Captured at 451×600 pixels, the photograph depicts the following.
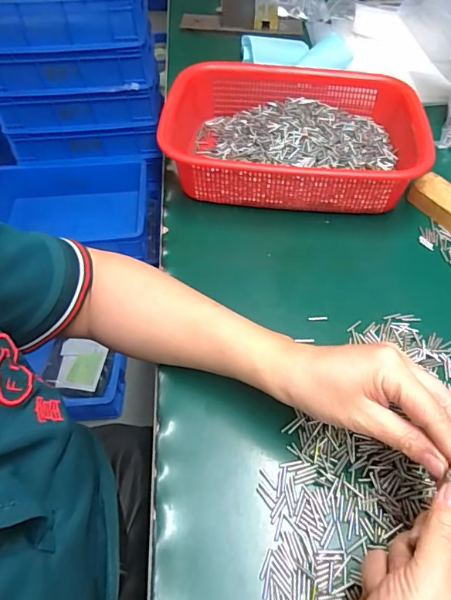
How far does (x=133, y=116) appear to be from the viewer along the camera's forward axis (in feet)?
3.762

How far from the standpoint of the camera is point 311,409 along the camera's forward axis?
0.946 feet

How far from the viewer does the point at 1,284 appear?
30.5 centimetres

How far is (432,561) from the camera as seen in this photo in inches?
8.72

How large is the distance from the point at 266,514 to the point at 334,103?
48.6cm

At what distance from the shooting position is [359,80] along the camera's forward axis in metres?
0.534

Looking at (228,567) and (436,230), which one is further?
(436,230)

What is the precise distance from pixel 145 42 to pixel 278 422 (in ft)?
3.297

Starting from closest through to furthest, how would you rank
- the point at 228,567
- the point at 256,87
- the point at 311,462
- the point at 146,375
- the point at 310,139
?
the point at 228,567 < the point at 311,462 < the point at 310,139 < the point at 256,87 < the point at 146,375

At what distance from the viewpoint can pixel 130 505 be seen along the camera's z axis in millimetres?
478

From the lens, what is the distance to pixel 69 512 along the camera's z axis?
0.915 ft

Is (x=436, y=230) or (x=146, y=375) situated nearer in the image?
(x=436, y=230)

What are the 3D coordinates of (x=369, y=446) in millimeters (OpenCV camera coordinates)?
(110, 110, 336)

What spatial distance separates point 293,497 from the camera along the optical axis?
0.321 meters

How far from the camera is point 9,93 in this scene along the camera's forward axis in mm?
1073

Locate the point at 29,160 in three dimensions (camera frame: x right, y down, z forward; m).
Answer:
(-0.529, -0.387, 1.232)

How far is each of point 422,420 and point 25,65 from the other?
44.87 inches

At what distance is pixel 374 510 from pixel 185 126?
49.7 cm

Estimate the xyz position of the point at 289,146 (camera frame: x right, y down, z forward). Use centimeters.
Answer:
(7.5, -17.8, 49.7)

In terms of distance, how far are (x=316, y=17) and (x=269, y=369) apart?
2.445ft

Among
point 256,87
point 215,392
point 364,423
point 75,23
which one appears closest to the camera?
point 364,423

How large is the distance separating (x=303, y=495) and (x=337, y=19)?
30.02 inches

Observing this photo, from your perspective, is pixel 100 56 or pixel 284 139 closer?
pixel 284 139
